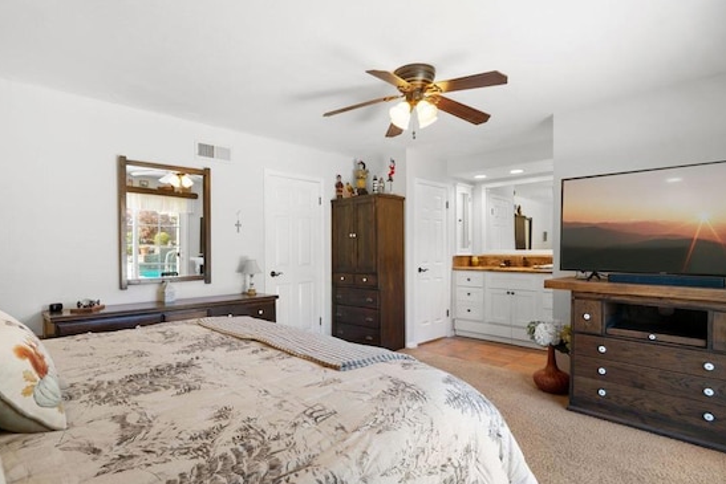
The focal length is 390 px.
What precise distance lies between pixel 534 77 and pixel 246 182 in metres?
2.77

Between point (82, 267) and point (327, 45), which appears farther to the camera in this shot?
point (82, 267)

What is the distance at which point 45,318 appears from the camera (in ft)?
8.74

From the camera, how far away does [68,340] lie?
6.37 feet

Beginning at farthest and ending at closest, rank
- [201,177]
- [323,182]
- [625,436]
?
[323,182]
[201,177]
[625,436]

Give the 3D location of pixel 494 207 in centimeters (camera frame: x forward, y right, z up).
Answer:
(585, 188, 50)

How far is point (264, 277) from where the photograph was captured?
4.24 m

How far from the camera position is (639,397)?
2.67 metres

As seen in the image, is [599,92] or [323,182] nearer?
[599,92]

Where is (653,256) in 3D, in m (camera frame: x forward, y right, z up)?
(2.83, 1.99, -0.10)

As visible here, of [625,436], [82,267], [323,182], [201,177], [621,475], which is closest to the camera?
[621,475]

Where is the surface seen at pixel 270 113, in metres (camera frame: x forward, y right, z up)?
(3.46, -0.83, 1.14)

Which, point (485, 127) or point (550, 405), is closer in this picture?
point (550, 405)

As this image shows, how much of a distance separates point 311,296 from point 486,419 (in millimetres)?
3523

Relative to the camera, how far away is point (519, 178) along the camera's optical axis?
217 inches

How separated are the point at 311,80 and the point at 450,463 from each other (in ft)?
8.22

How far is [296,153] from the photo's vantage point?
4.55 metres

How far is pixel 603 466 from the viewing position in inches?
87.5

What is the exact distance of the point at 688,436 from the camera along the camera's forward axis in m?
2.50

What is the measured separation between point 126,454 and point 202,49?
2.27 metres

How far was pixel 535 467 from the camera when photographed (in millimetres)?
2191

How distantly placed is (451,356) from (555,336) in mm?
1379

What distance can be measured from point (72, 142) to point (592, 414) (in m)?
4.37
